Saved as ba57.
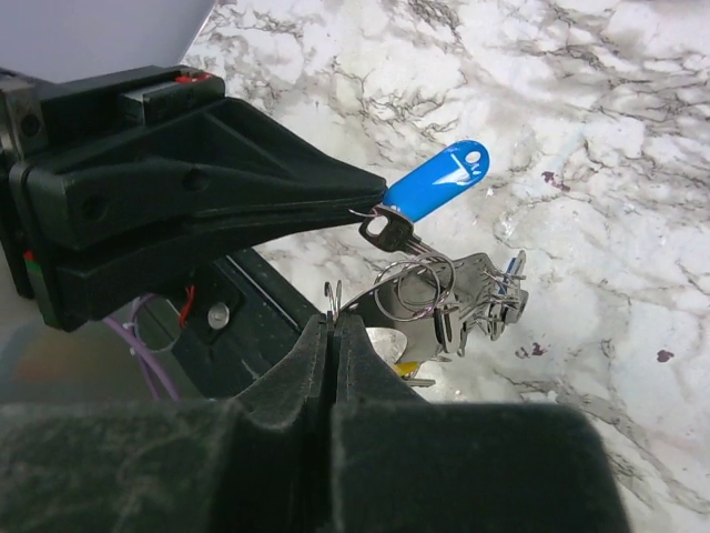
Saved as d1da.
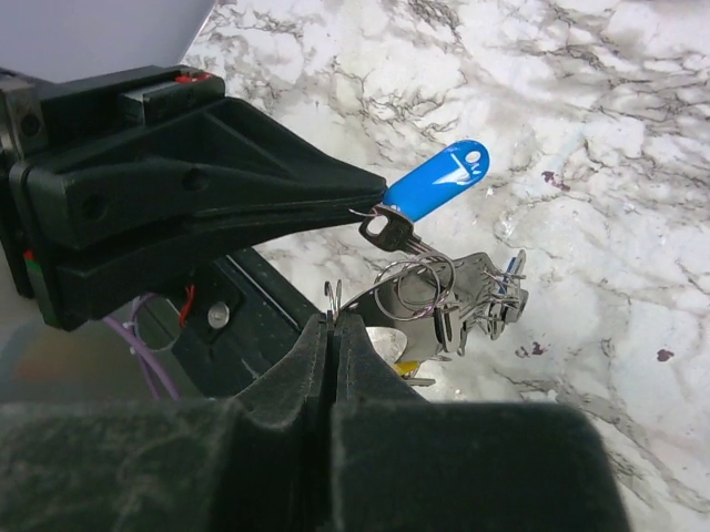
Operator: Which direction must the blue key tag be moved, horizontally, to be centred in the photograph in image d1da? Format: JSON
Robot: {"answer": "left"}
